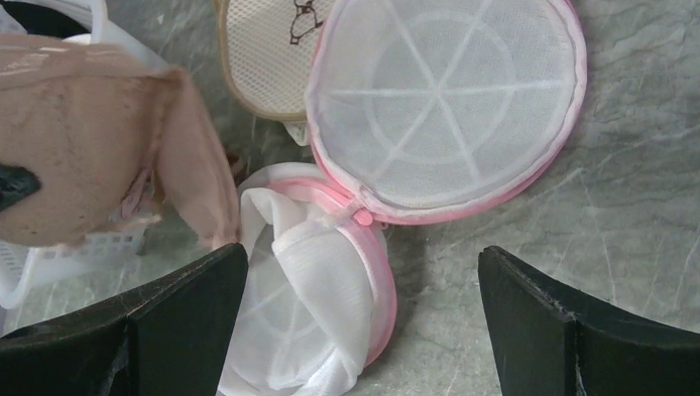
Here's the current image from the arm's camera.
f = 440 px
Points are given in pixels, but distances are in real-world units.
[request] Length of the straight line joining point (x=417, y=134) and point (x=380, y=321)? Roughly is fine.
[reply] about 11 cm
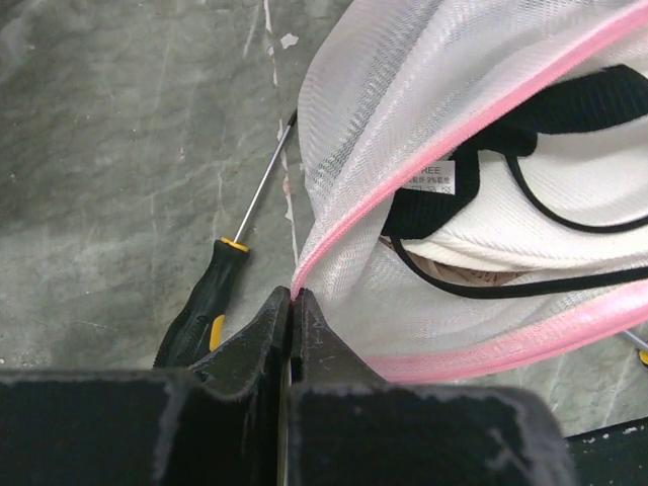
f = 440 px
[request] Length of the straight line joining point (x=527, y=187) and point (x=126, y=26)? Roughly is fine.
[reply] about 18 cm
